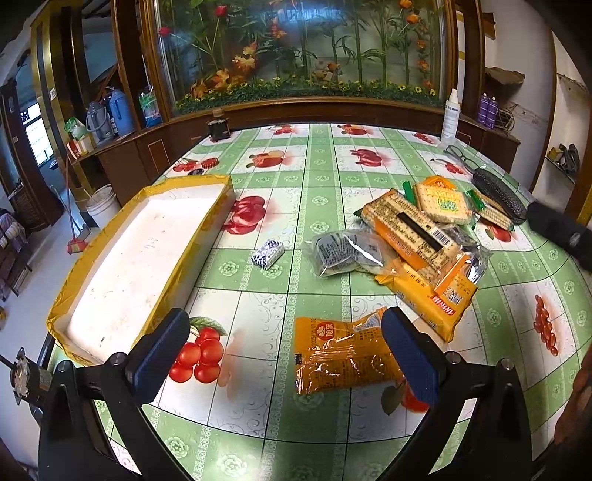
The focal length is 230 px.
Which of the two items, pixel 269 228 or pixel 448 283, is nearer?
pixel 448 283

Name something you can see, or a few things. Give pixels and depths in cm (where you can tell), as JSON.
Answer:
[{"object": "orange packet", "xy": [340, 355], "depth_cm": 15.6}, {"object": "small blue-white box", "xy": [267, 254], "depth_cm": 23.9}, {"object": "black glasses case", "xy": [500, 194]}, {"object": "dark jar", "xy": [219, 128], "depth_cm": 56.8}, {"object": "yellow-edged white tray", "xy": [137, 255], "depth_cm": 27.3}, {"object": "white spray bottle", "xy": [450, 115], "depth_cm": 43.3}]

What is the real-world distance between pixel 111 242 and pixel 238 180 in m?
0.242

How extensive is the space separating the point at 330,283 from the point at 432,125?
1427 millimetres

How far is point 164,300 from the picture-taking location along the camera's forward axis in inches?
6.60

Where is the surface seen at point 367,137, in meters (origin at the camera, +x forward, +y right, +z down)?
(0.515, 0.213, -0.272)

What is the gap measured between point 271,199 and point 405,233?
0.200 meters

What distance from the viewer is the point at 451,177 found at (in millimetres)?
354

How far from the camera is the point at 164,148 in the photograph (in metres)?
1.265

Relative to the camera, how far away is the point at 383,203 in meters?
0.231

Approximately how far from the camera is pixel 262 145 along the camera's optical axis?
0.511m

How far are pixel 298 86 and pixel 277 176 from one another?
3.465 ft

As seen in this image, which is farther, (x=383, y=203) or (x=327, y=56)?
(x=327, y=56)

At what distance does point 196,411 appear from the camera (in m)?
0.138

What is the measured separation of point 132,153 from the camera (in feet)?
3.807

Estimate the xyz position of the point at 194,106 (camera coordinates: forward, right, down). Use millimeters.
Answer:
(1160, -566, -849)

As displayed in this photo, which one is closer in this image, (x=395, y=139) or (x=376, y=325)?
(x=376, y=325)

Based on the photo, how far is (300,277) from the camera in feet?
0.755
